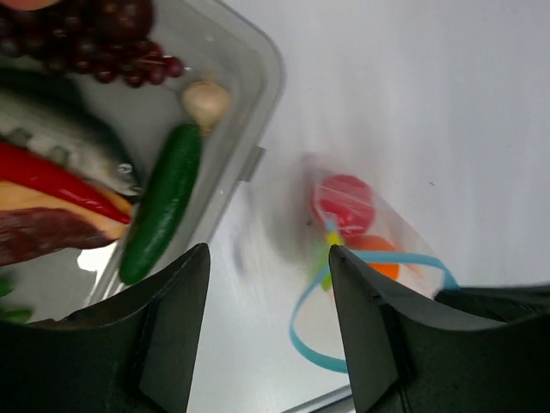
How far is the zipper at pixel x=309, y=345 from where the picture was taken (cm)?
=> 45.2
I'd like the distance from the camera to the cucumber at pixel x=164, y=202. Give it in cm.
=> 32.1
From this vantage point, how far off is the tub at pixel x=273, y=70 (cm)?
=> 29.7
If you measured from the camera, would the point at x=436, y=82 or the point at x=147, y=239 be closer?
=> point at x=147, y=239
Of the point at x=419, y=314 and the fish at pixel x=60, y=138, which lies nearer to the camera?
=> point at x=419, y=314
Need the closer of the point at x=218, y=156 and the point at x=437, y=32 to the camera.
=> point at x=218, y=156
